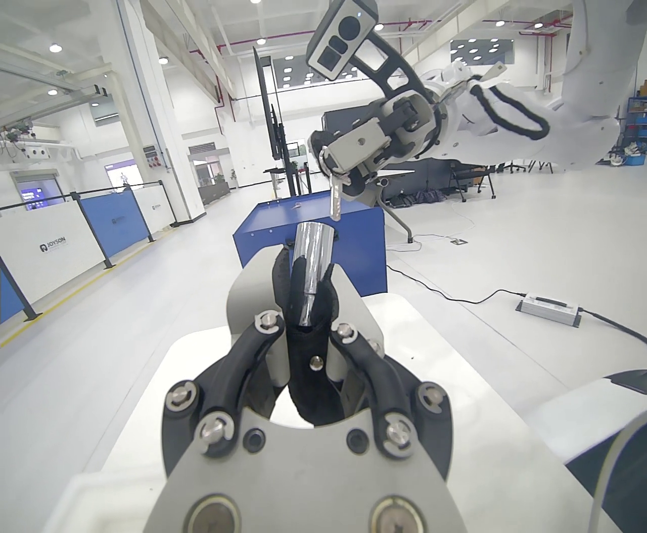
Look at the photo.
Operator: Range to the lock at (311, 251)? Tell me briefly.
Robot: About 126 millimeters from the camera.
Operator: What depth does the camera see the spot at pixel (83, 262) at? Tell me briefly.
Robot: The camera is 3235 millimeters from the spot at pixel (83, 262).
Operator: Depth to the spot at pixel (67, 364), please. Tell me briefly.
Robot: Roughly 1573 millimeters from the viewpoint.
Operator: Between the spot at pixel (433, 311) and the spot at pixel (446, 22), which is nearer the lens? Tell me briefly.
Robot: That would be the spot at pixel (433, 311).
